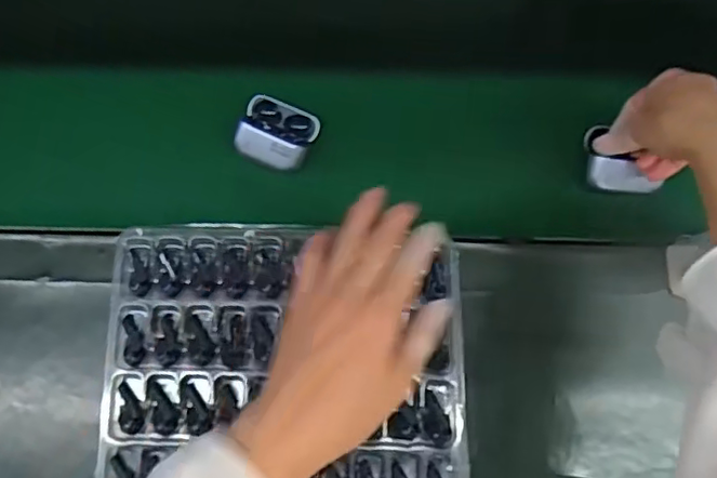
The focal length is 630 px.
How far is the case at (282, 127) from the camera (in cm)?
51.9
